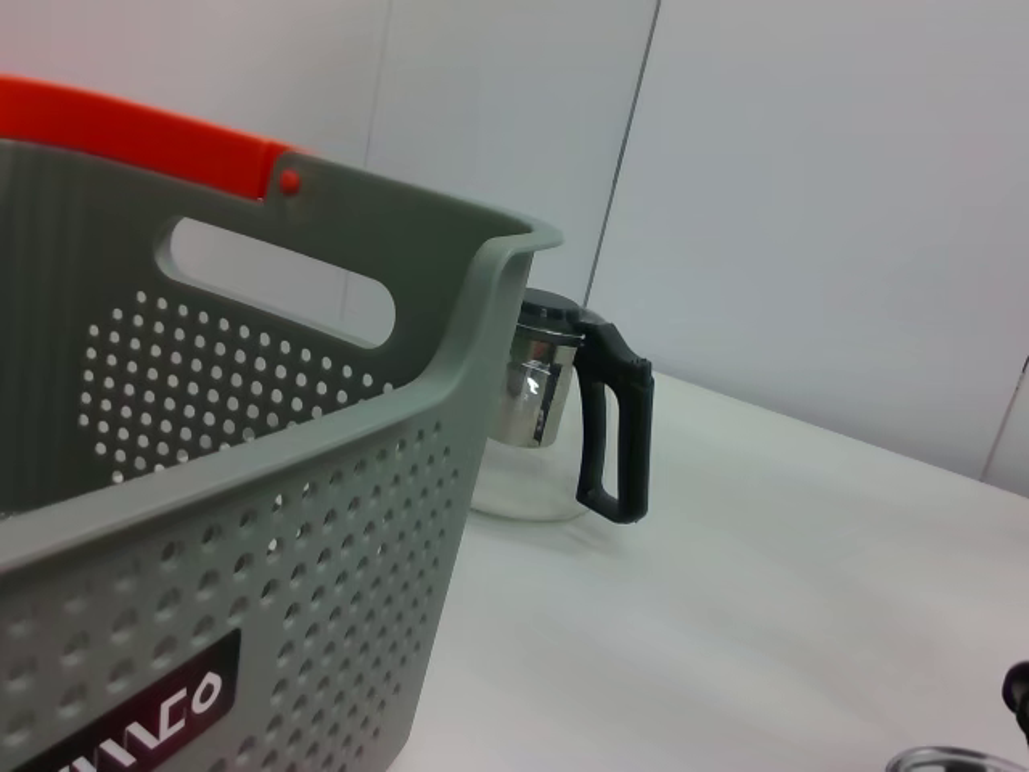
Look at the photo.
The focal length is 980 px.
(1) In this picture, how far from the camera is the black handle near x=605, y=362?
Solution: about 52.7cm
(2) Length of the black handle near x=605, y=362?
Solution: about 10.9cm
